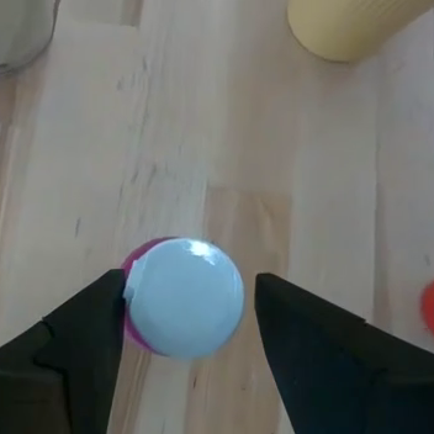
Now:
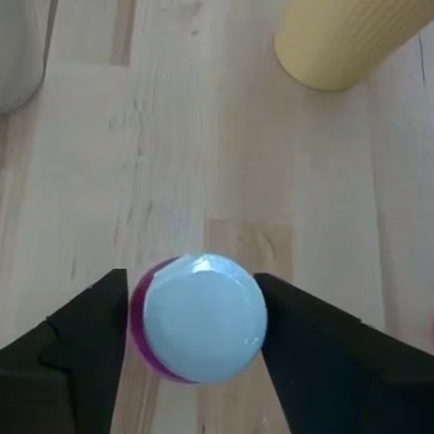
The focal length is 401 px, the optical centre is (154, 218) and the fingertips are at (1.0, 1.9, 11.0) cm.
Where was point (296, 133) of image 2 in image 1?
[302, 104]
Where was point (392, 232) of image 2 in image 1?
[389, 205]
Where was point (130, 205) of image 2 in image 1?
[134, 167]
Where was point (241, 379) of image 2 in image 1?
[229, 345]
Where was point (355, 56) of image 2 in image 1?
[367, 27]
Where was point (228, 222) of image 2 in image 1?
[229, 190]
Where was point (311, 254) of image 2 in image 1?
[309, 224]
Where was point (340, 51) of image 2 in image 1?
[353, 22]
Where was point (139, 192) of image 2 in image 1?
[145, 155]
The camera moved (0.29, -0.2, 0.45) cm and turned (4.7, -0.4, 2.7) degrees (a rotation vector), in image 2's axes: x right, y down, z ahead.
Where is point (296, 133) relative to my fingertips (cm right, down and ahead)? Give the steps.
Match in image 1: (302, 104)
Lens distortion: small
Corrected for the turn = (302, 104) rotated by (-4.7, 0.4, -2.7) degrees = (297, 132)
Shift in x = 297 − 296 = 1 px, too small to triangulate
Depth by eye ≈ 20.9 cm
Right of the camera = (x − centre x) × depth / focal length = (296 − 154) × 20.9 / 401 = 7.4 cm
Down from the camera = (y − centre y) × depth / focal length = (133 − 218) × 20.9 / 401 = -4.4 cm
From the fingertips = (right, down, depth) − fingertips = (7.4, -4.4, 20.9) − (1.0, 1.9, 11.0) = (6.4, -6.3, 9.9) cm
Between the fingers? no
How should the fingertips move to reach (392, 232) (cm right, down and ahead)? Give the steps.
Match in image 1: (389, 205)
Lens distortion: small
Corrected for the turn = (389, 205) rotated by (-4.7, 0.4, -2.7) degrees = (393, 227)
Shift in y = 227 − 232 = -5 px, too small to triangulate
Depth by eye ≈ 19.8 cm
Right of the camera = (x − centre x) × depth / focal length = (392 − 154) × 19.8 / 401 = 11.8 cm
Down from the camera = (y − centre y) × depth / focal length = (232 − 218) × 19.8 / 401 = 0.7 cm
From the fingertips = (right, down, depth) − fingertips = (11.8, 0.7, 19.8) − (1.0, 1.9, 11.0) = (10.8, -1.2, 8.8) cm
Between the fingers? no
